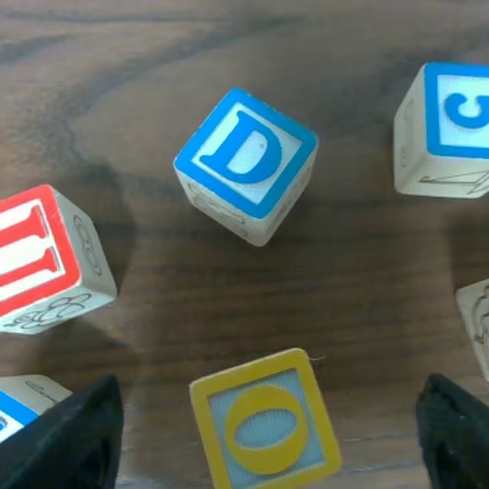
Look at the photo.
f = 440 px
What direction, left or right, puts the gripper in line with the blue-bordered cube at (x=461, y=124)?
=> I'm going with right.
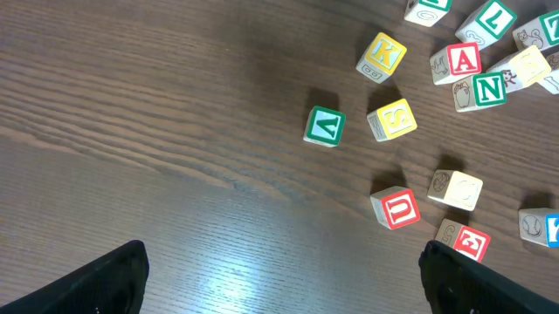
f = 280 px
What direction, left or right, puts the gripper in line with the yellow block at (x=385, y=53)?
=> I'm going with right.
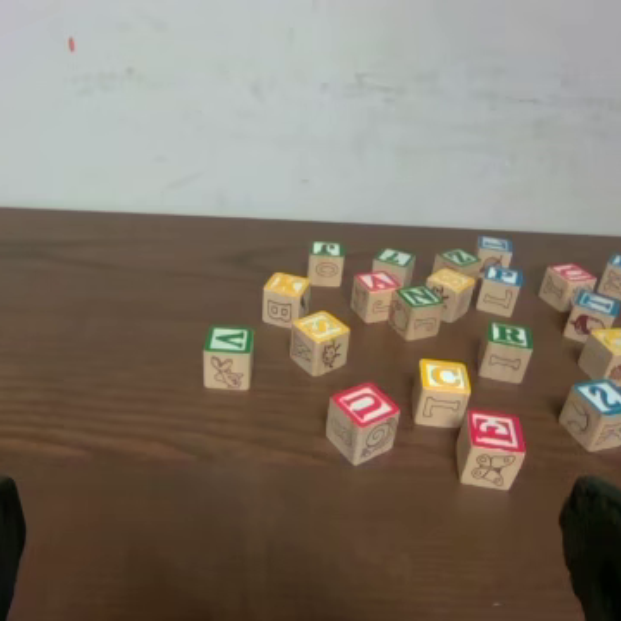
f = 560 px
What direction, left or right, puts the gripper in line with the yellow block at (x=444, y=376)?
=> I'm going with right.
